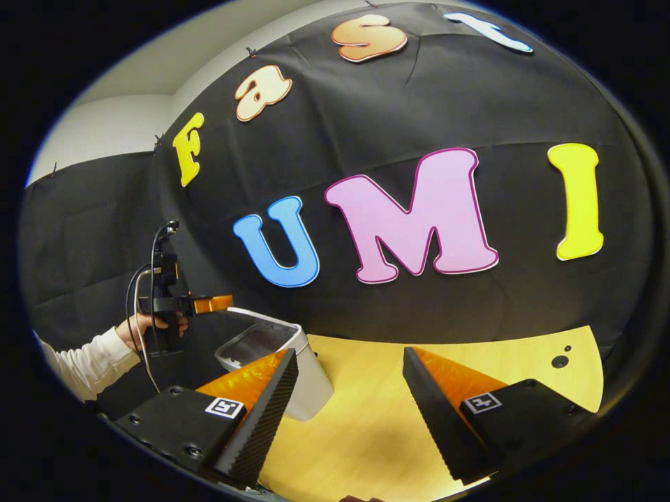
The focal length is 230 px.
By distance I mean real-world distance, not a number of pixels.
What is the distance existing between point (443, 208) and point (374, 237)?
0.192m

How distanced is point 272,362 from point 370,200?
474mm

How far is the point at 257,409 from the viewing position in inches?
2.81

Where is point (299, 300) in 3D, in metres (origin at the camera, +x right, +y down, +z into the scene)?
(-0.134, 0.212, 0.823)

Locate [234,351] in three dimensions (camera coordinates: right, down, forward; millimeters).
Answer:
(-289, 319, 532)

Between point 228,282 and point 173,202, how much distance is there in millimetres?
574

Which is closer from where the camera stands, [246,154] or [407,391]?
[407,391]

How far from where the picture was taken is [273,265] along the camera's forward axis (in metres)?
0.801

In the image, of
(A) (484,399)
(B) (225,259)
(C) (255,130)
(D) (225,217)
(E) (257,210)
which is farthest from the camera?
(B) (225,259)

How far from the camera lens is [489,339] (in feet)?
1.737

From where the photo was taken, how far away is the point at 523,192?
1.130ft

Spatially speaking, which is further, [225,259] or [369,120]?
[225,259]

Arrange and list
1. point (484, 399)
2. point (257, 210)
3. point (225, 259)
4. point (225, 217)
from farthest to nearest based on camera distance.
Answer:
1. point (225, 259)
2. point (225, 217)
3. point (257, 210)
4. point (484, 399)

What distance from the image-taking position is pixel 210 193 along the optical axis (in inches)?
31.26

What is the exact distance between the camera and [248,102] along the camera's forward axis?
55.6 cm

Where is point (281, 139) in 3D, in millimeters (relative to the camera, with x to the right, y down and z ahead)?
(-159, -369, 573)

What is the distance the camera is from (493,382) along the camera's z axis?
0.074m

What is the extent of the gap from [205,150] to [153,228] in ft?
1.883

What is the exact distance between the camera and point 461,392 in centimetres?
7.3

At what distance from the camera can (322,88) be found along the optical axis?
459 mm

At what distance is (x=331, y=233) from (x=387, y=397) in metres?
0.558

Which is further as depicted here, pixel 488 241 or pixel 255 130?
pixel 255 130

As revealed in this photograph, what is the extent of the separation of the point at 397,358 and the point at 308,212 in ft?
1.935
